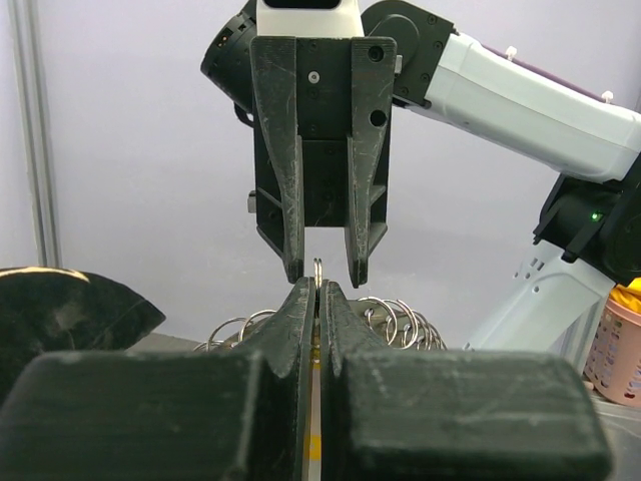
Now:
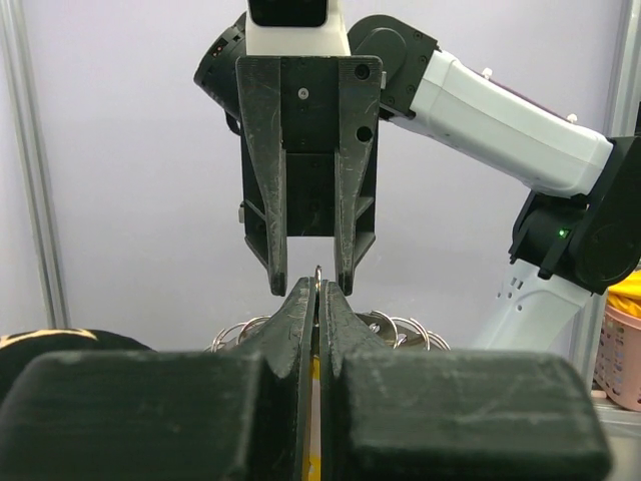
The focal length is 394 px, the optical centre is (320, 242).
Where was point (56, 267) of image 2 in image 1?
[51, 207]
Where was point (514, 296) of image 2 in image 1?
[532, 276]
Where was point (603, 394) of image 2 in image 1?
[590, 385]
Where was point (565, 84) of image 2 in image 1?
[601, 64]
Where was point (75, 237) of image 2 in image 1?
[72, 179]
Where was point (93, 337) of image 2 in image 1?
[85, 279]
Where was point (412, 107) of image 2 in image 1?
moved
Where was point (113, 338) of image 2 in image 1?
[106, 282]
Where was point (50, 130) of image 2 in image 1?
[52, 62]
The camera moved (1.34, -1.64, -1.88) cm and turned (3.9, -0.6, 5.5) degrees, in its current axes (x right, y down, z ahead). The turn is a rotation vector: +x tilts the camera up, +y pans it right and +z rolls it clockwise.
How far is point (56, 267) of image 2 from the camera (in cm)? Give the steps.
In image 1: (51, 207)
Lens distortion: small
Corrected for the turn = (51, 207) rotated by (-3.9, 0.6, -5.5) degrees = (57, 260)
Parallax in y = 260 − 267 = -7 px, too small to triangulate
Depth by eye ≈ 81.6 cm
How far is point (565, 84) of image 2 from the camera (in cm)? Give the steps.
In image 1: (601, 64)
Lens distortion: small
Corrected for the turn = (601, 64) rotated by (-3.9, 0.6, -5.5) degrees = (582, 69)
Parallax in x = 582 − 565 = 17 px
Pixels from centre = 582 − 320 = 262 px
Depth = (focal length × move right − pixels from centre × move ahead) / parallax = (394 × 1.34 − 262 × (-1.88)) / 17 = (527.96 − (-492.56)) / 17 = 1020.52 / 17 = 60.0 cm
